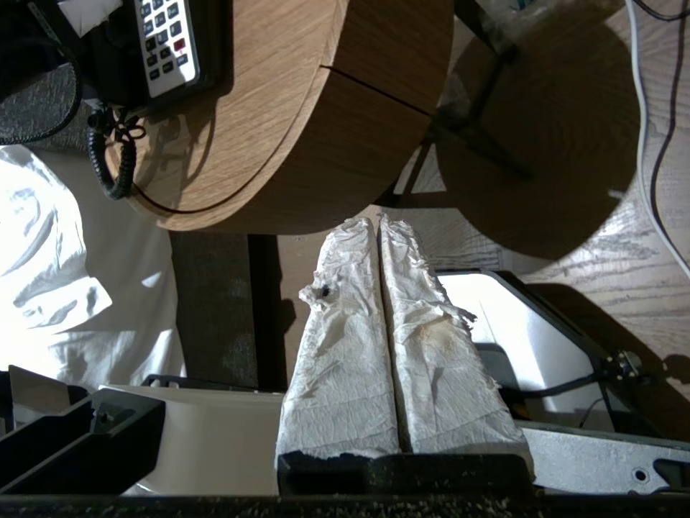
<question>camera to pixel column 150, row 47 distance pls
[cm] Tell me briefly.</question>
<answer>Roughly 40.9cm from the viewpoint.</answer>
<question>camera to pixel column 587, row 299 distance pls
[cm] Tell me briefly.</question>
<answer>Roughly 79.1cm from the viewpoint.</answer>
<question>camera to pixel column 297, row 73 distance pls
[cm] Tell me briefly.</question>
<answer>Roughly 35.0cm from the viewpoint.</answer>
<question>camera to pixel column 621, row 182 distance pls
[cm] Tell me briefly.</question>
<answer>Roughly 75.8cm from the viewpoint.</answer>
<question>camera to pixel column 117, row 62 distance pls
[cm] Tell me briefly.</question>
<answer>Roughly 41.6cm from the viewpoint.</answer>
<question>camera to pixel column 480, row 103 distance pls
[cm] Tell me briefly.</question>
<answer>Roughly 87.3cm from the viewpoint.</answer>
